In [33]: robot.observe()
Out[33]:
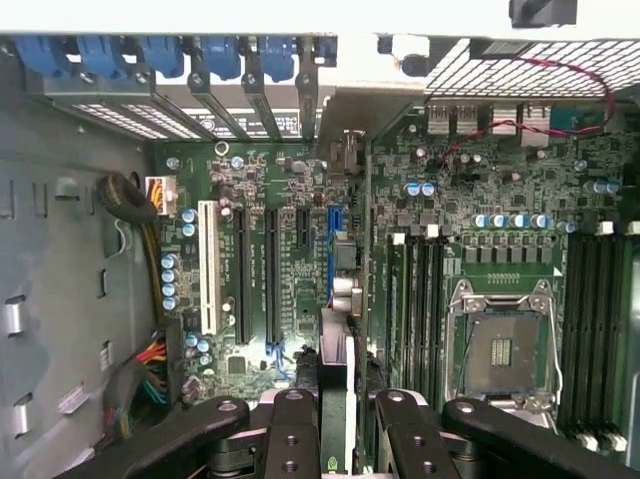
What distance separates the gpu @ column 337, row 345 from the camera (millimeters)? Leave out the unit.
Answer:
136
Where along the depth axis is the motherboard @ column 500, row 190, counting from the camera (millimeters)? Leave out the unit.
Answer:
261
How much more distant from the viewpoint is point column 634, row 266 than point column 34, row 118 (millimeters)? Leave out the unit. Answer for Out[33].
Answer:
114
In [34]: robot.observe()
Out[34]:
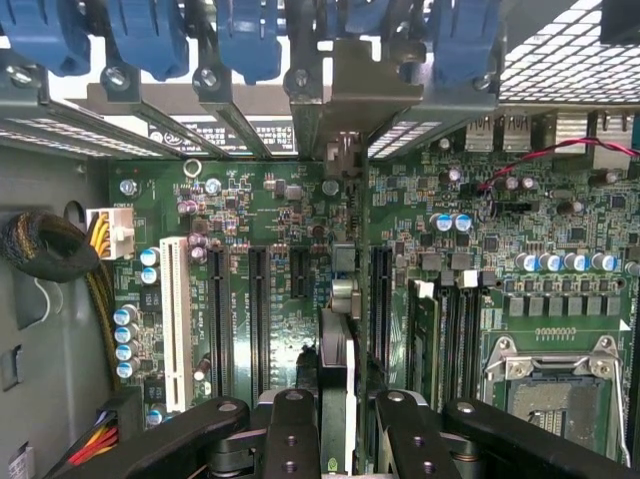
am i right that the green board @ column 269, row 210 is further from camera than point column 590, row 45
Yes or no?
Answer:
Yes
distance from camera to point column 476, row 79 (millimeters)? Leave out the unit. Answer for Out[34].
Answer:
86
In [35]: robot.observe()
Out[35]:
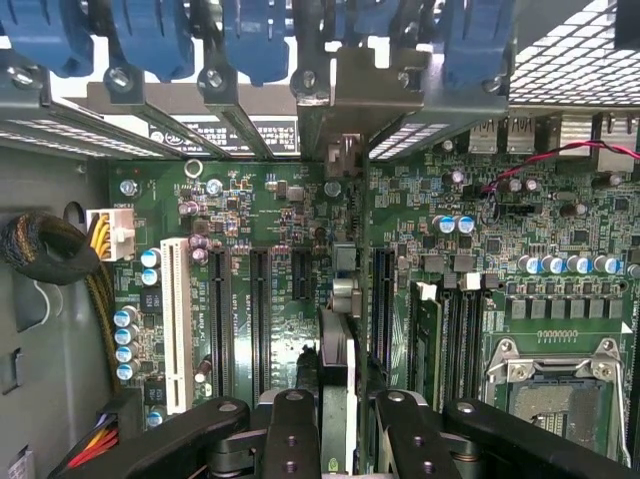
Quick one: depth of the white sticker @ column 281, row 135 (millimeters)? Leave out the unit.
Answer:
195
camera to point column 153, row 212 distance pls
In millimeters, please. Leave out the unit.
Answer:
193
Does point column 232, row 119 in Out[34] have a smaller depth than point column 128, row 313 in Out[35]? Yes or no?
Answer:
Yes
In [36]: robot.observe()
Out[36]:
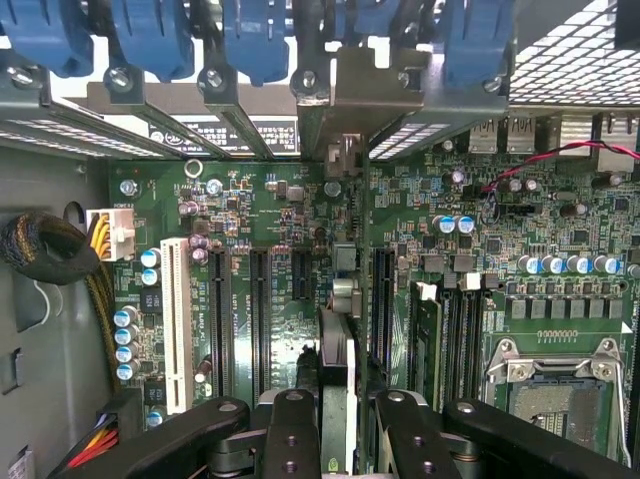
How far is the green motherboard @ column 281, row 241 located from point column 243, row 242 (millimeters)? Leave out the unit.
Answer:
19
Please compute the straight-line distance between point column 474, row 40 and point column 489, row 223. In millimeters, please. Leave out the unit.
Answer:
143
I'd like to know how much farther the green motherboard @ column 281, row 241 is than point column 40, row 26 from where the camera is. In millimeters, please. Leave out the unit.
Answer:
127
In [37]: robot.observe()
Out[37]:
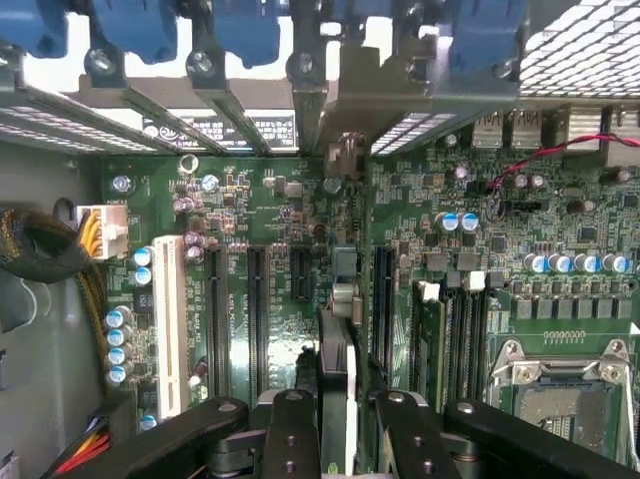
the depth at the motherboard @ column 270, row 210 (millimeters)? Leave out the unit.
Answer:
190
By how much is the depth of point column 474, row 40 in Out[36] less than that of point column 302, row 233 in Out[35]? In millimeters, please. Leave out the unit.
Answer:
125
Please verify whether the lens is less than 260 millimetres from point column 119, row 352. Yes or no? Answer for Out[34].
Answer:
Yes
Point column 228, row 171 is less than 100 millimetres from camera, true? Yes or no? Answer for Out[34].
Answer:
No
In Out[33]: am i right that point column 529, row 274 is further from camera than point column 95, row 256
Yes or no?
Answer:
Yes
